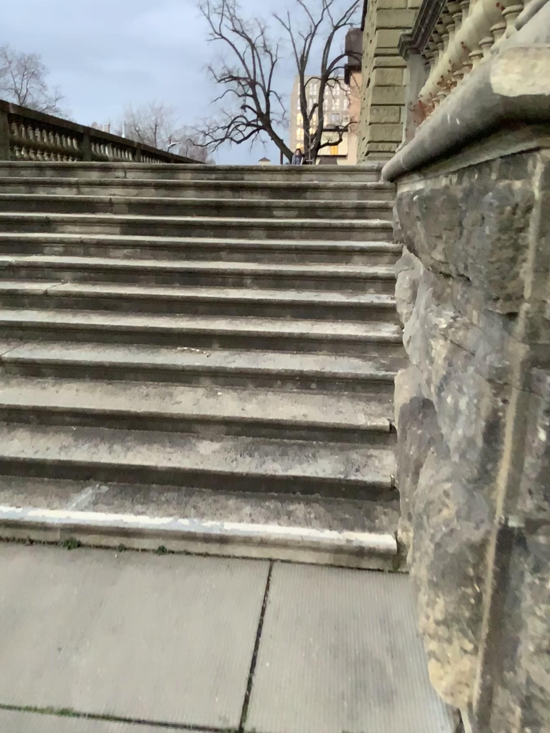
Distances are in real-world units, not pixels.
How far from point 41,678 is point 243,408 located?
165cm

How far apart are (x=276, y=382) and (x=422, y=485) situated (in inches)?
60.1

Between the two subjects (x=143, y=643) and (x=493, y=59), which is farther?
(x=143, y=643)

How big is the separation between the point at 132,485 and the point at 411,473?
132cm

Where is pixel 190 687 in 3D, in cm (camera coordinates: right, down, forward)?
(-26, 100, 196)

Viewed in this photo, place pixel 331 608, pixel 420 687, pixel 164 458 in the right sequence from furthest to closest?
1. pixel 164 458
2. pixel 331 608
3. pixel 420 687

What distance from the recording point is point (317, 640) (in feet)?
7.15

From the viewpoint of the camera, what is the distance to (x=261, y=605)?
2.35 metres

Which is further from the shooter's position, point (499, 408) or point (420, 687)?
point (420, 687)

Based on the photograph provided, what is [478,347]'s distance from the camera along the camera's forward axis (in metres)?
1.66

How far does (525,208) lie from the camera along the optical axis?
4.63 feet

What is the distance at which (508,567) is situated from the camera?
1.56 metres

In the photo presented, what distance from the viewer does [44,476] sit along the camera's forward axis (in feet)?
9.70

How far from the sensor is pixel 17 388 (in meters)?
3.38

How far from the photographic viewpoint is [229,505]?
282 centimetres

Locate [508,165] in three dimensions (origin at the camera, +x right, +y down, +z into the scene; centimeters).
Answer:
(57, -49, 151)

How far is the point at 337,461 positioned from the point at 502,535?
4.81 ft

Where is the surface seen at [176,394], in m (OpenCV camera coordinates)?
(-0.54, 0.15, 3.42)

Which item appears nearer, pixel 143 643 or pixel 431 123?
pixel 431 123

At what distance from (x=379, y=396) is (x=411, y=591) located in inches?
52.2

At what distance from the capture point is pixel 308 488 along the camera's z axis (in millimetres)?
2948

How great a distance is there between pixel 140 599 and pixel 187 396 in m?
1.26

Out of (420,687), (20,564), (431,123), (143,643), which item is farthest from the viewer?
(20,564)
